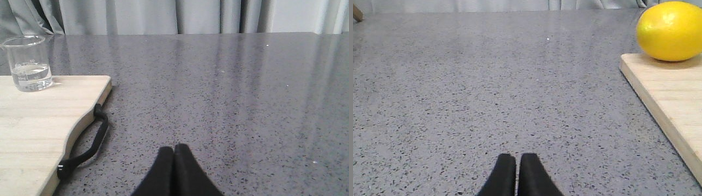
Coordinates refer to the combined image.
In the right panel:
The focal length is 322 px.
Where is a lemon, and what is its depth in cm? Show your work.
Pixel: (674, 31)
Edge pixels: (674, 1), (674, 61)
Size in the image = 61 - 1 = 60 px
Actual size ≈ 6.3 cm
Distance from the camera = focal length × actual size / size in the image = 322 × 6.3 / 60 = 33.8 cm
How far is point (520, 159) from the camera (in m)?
0.108
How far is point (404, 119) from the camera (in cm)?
30.5
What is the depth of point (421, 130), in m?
0.287
